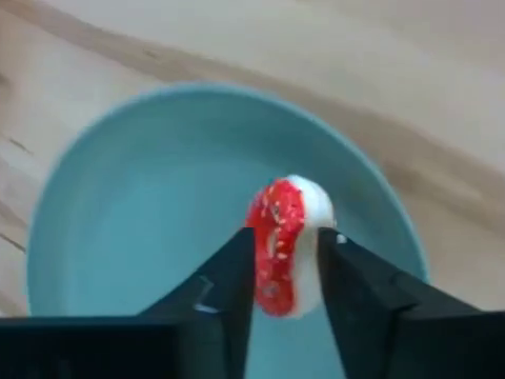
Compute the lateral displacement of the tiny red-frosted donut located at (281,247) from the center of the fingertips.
0.4 cm left

